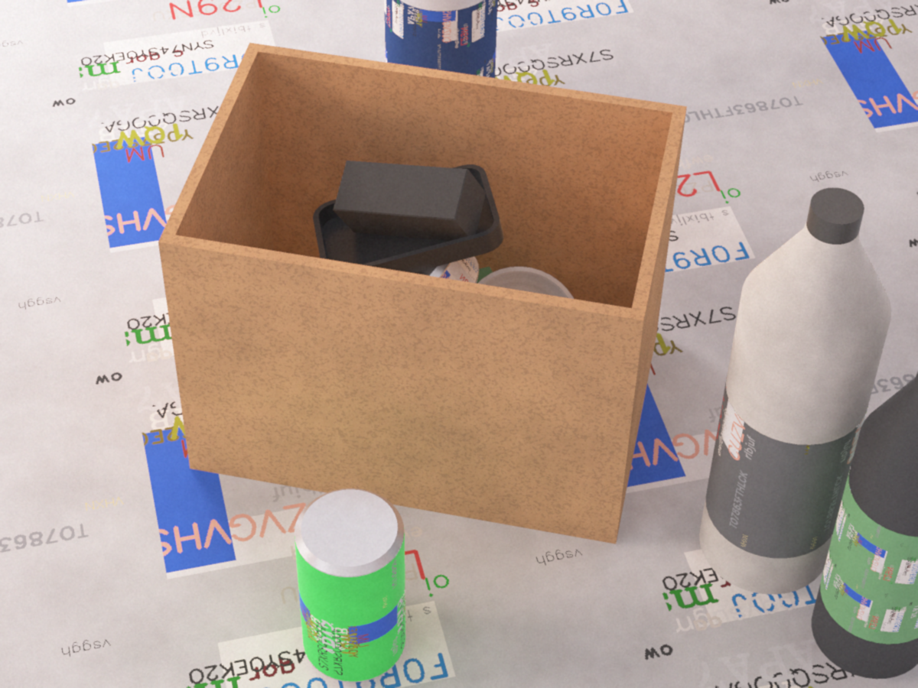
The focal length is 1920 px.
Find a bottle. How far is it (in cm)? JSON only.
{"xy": [795, 401], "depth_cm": 113.0}
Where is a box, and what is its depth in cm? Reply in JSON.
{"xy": [409, 200], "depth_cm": 124.7}
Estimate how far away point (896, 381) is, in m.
1.401
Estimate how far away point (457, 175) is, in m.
1.242
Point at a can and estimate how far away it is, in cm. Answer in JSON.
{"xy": [351, 584], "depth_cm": 113.7}
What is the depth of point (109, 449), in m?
1.347
